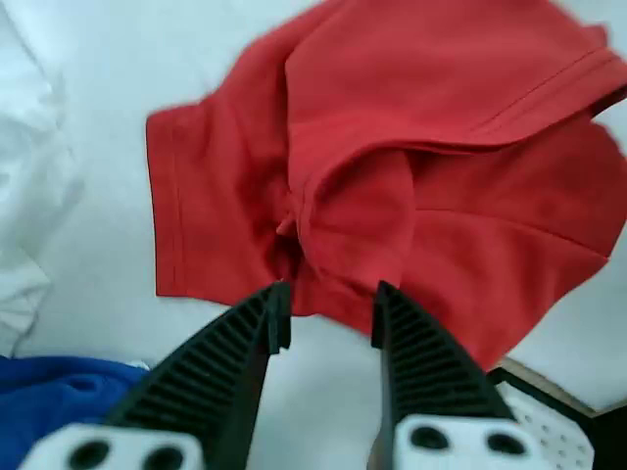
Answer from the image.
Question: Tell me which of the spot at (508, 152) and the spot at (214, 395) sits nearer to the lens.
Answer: The spot at (214, 395)

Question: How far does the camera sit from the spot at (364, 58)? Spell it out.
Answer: Twenty-one centimetres

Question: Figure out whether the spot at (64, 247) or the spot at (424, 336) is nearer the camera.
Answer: The spot at (424, 336)

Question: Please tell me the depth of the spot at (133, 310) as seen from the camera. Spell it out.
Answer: Twenty-six centimetres

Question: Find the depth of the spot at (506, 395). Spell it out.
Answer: Twenty-four centimetres

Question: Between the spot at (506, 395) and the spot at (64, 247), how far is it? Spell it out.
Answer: Twenty-six centimetres

